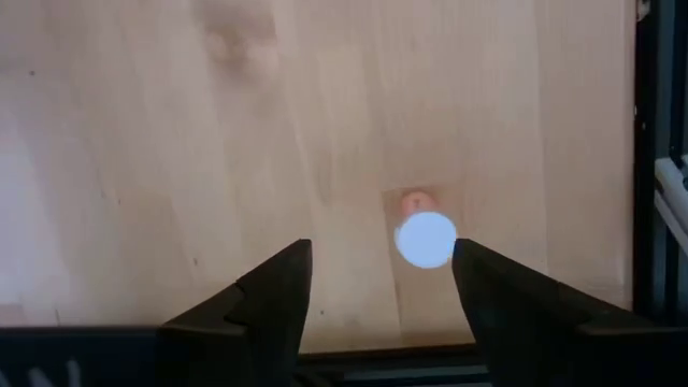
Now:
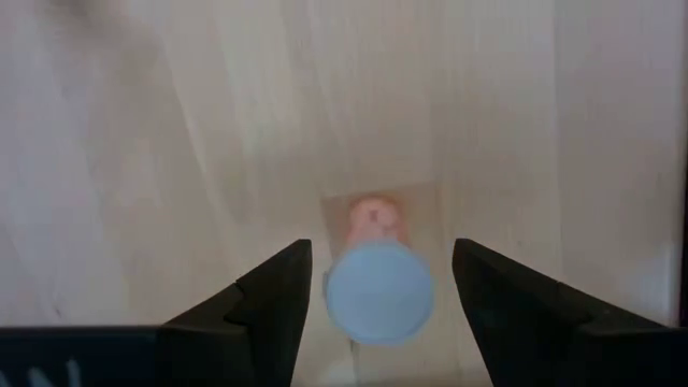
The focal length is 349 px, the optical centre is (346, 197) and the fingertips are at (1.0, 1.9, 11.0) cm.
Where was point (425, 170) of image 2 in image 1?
[453, 170]
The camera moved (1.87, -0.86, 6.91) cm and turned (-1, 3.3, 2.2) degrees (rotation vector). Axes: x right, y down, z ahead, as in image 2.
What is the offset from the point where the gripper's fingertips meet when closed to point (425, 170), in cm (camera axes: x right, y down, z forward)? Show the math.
Match in image 1: (453, 170)
Lens distortion: small
Corrected for the turn = (453, 170) rotated by (1, -3.3, -2.2) degrees = (430, 161)
Parallax in y = 161 - 170 = -9 px, too small to triangulate
Depth by eye ≈ 13.4 cm
Right of the camera = (x - centre x) × depth / focal length = (425 - 346) × 13.4 / 349 = 3.0 cm
Down from the camera = (y - centre y) × depth / focal length = (170 - 197) × 13.4 / 349 = -1.0 cm
Offset = (right, down, depth) - fingertips = (3.0, -1.0, 13.4) - (1.0, 1.9, 11.0) = (2.0, -2.9, 2.4) cm
Would closing now pinch that exact spot? no
